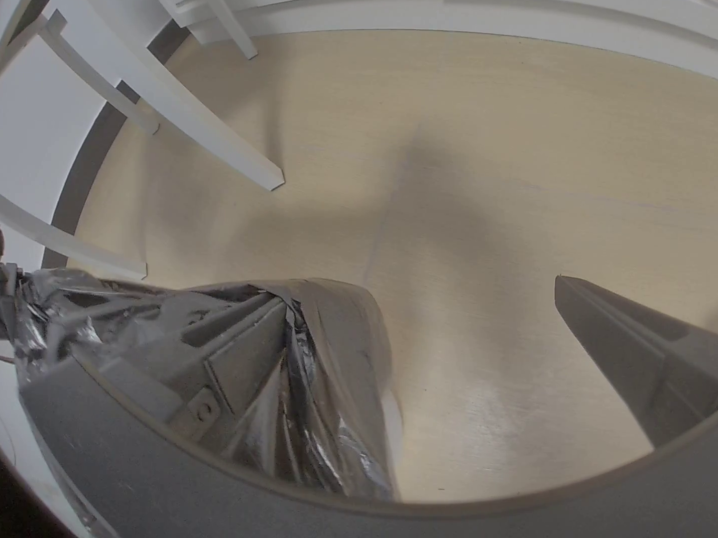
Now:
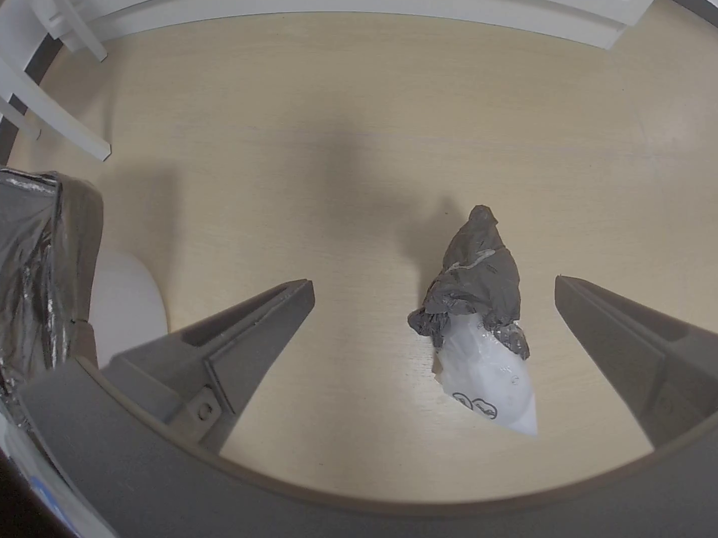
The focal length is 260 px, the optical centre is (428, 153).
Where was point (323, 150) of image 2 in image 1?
[630, 225]
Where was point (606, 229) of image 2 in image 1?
out of view
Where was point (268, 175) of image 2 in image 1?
[572, 253]
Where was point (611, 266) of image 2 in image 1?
out of view
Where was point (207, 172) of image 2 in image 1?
[479, 241]
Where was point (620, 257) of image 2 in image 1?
out of view
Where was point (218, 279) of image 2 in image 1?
[505, 383]
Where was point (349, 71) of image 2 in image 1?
[630, 126]
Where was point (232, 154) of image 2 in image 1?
[515, 219]
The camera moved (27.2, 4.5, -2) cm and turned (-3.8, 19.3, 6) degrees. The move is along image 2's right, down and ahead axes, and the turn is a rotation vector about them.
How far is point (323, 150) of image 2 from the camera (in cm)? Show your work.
Match in image 1: (630, 225)
Lens distortion: too large to triangulate
Depth by eye ≈ 32.1 cm
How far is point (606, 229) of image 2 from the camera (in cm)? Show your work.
Match in image 1: out of view, so can't triangulate
Depth by eye ≈ 31.2 cm
